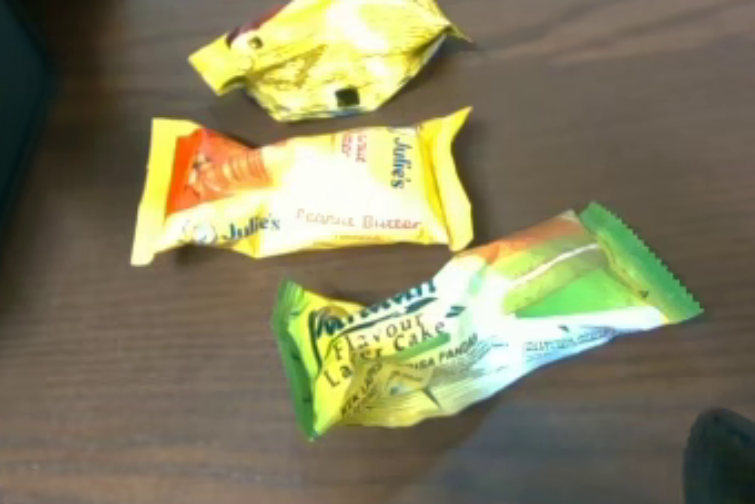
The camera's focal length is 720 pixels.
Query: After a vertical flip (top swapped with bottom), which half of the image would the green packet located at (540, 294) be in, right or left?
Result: Right.
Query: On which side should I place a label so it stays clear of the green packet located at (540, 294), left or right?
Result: Left.
